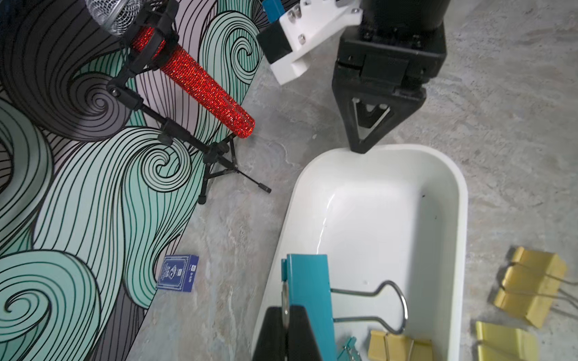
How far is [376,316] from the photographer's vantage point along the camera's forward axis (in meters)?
0.231

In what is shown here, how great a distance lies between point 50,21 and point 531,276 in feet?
2.100

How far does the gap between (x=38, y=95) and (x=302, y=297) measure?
485 mm

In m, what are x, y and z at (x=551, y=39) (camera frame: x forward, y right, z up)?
(0.252, 0.277, 0.139)

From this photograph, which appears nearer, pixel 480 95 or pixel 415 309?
pixel 415 309

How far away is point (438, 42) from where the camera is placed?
0.485 feet

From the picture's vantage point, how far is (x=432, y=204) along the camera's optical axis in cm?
24.5

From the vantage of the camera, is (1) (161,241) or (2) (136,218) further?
(1) (161,241)

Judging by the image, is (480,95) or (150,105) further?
(150,105)

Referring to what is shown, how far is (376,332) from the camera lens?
0.219 m

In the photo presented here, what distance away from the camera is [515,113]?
0.790ft

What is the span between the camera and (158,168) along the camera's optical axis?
1.590ft

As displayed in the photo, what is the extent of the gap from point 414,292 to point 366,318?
0.053 m

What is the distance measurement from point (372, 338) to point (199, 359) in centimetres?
26.8

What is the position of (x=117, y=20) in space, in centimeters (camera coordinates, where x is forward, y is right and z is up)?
(23.4, -17.4, 15.2)

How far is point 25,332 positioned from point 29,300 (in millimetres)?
48

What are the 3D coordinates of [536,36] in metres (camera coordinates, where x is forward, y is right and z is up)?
(0.262, 0.271, 0.147)

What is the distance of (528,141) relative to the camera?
0.225 metres

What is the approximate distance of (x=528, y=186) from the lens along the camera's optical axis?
21.2 centimetres

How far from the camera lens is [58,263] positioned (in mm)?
378

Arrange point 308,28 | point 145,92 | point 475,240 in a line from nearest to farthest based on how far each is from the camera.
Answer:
point 308,28, point 475,240, point 145,92

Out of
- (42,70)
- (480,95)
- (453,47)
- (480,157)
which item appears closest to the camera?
(480,157)

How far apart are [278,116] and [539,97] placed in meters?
0.361
